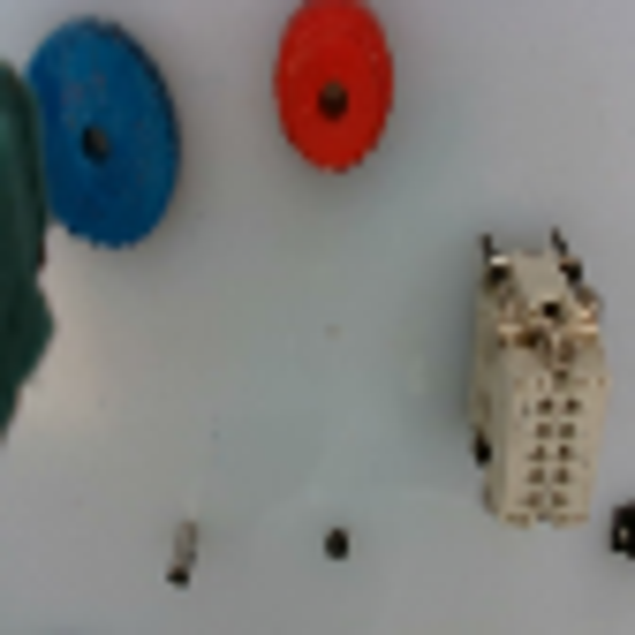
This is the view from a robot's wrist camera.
the surface at (563, 162) depth from viewpoint:
19 centimetres
the blue gear at (102, 132) depth:
18 centimetres
closest to lens, the surface at (480, 389) or the surface at (268, 563):
the surface at (480, 389)
depth to the surface at (434, 411):
22 centimetres
the surface at (525, 585) camera depth:
24 centimetres
lens-to-surface at (464, 381) distance:
21 centimetres
